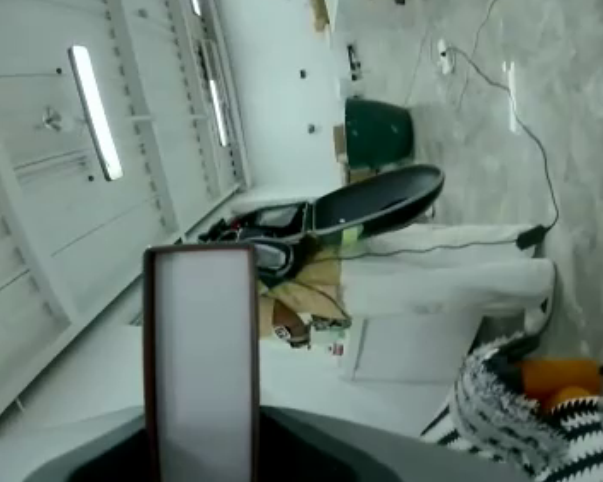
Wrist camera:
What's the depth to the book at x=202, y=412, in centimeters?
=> Roughly 6.8 cm from the viewpoint.
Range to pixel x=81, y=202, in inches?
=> Somewhere near 57.6 in.
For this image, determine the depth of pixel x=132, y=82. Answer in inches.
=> Around 77.1 in.
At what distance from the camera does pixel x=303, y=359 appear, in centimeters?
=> Its depth is about 123.0 cm.
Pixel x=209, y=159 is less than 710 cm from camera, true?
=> Yes
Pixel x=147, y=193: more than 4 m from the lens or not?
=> No
